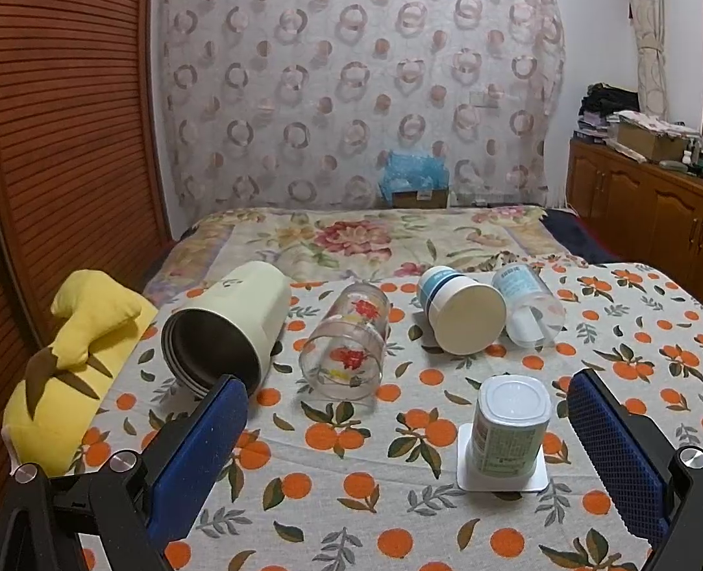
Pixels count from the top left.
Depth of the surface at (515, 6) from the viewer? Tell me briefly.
Somewhere near 5.5 ft.

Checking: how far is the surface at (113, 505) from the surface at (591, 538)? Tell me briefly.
It comes to 0.8 ft.

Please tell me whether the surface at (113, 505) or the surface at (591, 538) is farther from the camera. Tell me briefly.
The farther one is the surface at (591, 538).

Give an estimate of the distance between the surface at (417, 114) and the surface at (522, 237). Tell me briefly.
3.6 ft

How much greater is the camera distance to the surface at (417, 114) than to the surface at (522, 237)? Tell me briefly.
By about 2.4 ft.

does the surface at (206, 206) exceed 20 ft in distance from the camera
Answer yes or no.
no

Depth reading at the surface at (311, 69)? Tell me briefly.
Somewhere near 6.3 ft.

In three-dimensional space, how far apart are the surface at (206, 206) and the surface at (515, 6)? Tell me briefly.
They're about 7.0 ft apart.

